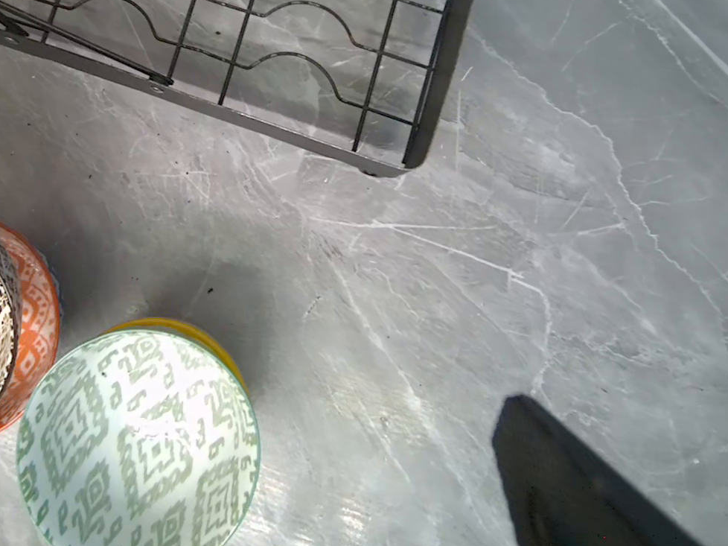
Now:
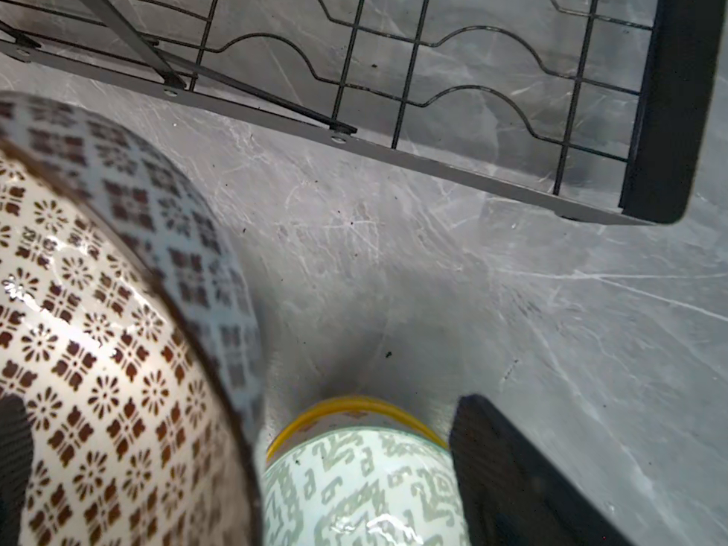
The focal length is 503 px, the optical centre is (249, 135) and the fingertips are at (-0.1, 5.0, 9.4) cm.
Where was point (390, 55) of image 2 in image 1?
[231, 23]
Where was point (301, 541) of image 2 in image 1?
[104, 445]
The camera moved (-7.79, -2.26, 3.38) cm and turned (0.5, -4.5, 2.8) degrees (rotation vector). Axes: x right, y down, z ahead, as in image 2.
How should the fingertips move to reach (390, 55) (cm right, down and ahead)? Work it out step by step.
In image 1: (231, 23)
Lens distortion: small
Without the rotation = (231, 23) rotated by (-0.5, 4.5, -2.8) degrees = (265, 28)
Shift in x = 265 - 390 = -125 px
Pixels from centre = 265 - 249 = 16 px
Depth = (focal length * move right - pixels from centre * move ahead) / shift = (503 * (-7.79) - 16 * 3.38) / (-125) = (-3918.37 - 54.08) / (-125) = -3972.45 / (-125) = 31.8 cm
Right of the camera: about 8.9 cm
Down from the camera: about -4.8 cm
From the fingertips = (right, down, depth) - fingertips = (8.9, -4.8, 31.8) - (-0.1, 5.0, 9.4) = (9.0, -9.8, 22.4) cm
Between the fingers? no
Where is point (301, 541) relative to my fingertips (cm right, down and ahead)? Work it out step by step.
In image 1: (104, 445)
Lens distortion: small
Without the rotation = (104, 445) rotated by (-0.5, 4.5, -2.8) degrees = (160, 451)
Shift in x = 160 - 301 = -141 px
Pixels from centre = 160 - 249 = -89 px
Depth = (focal length * move right - pixels from centre * move ahead) / shift = (503 * (-7.79) - (-89) * 3.38) / (-141) = (-3918.37 - (-300.82)) / (-141) = -3617.55 / (-141) = 25.7 cm
Right of the camera: about 2.7 cm
Down from the camera: about 19.5 cm
From the fingertips = (right, down, depth) - fingertips = (2.7, 19.5, 25.7) - (-0.1, 5.0, 9.4) = (2.8, 14.5, 16.3) cm
Between the fingers? no
